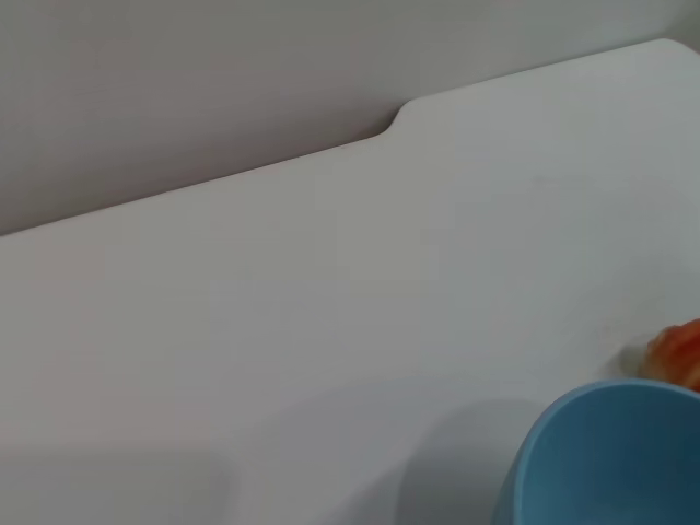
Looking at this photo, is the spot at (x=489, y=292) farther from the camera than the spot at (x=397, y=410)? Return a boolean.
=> True
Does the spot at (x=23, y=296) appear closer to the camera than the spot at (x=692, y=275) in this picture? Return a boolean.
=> True
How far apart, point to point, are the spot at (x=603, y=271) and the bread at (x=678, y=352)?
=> It's about 8.8cm.
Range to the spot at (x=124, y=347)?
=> About 29.5cm.
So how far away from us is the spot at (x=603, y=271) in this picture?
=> About 41.3cm.
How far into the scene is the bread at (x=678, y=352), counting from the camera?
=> Maybe 33.4cm.
